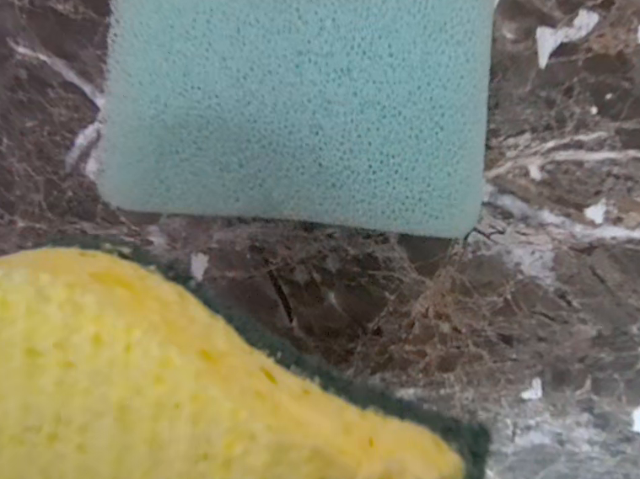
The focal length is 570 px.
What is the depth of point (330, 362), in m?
0.178
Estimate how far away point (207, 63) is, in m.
0.161
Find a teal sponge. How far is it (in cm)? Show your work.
Pixel: (294, 76)
Edges: (108, 67), (485, 96)
Apparent size = √((485 - 108)² + (96 - 67)²) = 378 px
Real size ≈ 10.9 cm
Distance from the camera = focal length × real size / apparent size = 570 × 10.9 / 378 = 16.4 cm
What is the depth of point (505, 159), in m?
0.171
